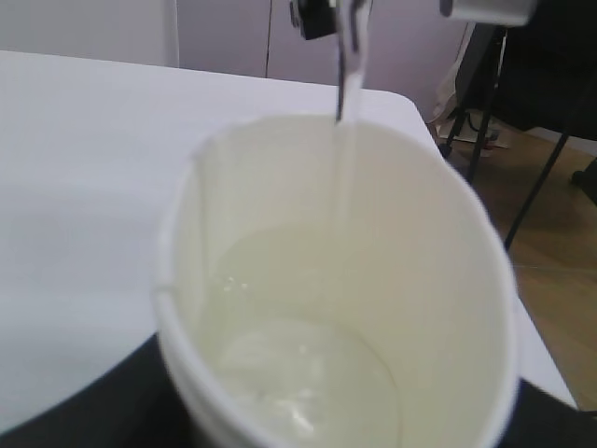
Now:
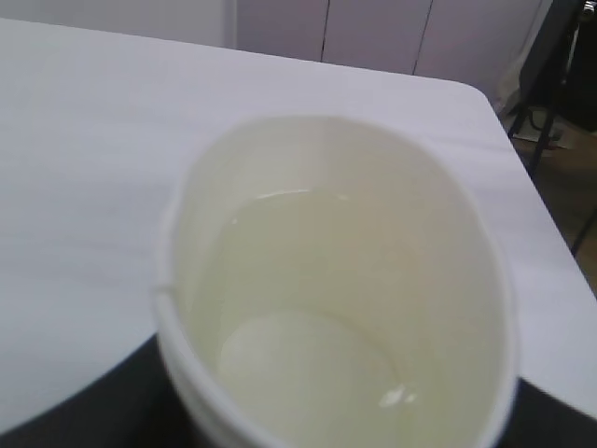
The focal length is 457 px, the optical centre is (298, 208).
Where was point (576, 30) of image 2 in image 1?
[505, 36]
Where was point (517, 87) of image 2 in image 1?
[453, 92]
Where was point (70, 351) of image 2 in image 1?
out of view
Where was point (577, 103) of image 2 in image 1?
[509, 104]
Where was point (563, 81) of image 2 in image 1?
[495, 85]
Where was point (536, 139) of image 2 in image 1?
[475, 140]
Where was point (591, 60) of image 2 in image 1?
[519, 64]
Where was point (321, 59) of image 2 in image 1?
[266, 72]
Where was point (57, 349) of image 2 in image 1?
out of view
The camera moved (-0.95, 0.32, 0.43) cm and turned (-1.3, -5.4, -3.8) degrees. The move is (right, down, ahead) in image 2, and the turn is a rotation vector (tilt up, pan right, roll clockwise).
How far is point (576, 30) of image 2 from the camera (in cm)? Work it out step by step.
Match in image 1: (505, 36)
Lens distortion: small
With the camera's turn undone = (505, 36) rotated by (1.3, 5.4, 3.8) degrees = (574, 31)
Shift in x = 574 − 576 = -2 px, too small to triangulate
Depth ≈ 116.8 cm
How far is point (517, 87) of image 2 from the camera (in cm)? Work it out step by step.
Match in image 1: (453, 92)
Lens distortion: small
With the camera's turn undone = (453, 92) rotated by (1.3, 5.4, 3.8) degrees = (512, 89)
Shift in x = 512 − 517 = -5 px, too small to triangulate
Depth ≈ 156.2 cm
